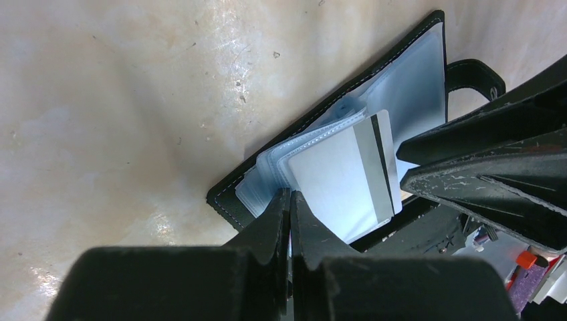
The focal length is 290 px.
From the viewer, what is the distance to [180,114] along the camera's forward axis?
0.109 meters

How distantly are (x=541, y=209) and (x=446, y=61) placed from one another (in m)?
0.101

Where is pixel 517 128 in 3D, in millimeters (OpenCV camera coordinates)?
(119, -17, 149)

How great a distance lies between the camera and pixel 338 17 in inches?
4.99

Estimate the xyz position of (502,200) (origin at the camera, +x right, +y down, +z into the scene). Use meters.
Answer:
(0.107, 0.020, 0.143)

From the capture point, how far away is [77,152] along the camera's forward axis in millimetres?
96

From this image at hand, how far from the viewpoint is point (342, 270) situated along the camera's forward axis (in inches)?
1.26

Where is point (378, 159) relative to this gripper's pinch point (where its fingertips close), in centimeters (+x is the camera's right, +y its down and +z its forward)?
(4.9, -2.0, 0.8)

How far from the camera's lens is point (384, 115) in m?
0.149

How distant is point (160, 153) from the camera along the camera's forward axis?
11.2cm

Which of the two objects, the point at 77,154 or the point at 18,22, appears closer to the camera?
the point at 18,22

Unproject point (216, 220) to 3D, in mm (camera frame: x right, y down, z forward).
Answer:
(-35, 29, 142)

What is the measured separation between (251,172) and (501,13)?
201 mm

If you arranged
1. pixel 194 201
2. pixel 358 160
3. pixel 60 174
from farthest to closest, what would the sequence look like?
pixel 358 160, pixel 194 201, pixel 60 174

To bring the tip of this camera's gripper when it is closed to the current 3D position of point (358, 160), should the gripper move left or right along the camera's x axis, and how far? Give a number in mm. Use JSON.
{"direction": "right", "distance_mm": 37}

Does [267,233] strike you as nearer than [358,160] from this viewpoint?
Yes

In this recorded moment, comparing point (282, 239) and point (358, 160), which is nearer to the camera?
point (282, 239)

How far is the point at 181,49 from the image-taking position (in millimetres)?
99

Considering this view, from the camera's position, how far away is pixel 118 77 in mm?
93

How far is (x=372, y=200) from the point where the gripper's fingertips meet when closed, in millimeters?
55

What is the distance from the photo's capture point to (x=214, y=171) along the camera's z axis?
0.128 metres

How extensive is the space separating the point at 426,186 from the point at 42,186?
16.3 cm

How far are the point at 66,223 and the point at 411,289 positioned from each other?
0.120 metres

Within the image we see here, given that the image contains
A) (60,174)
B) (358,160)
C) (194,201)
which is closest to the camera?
(60,174)

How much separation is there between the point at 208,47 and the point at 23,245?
0.096 meters

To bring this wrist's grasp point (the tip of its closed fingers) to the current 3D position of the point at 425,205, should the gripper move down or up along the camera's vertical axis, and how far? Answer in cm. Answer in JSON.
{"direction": "down", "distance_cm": 2.3}

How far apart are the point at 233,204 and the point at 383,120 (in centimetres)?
8.7
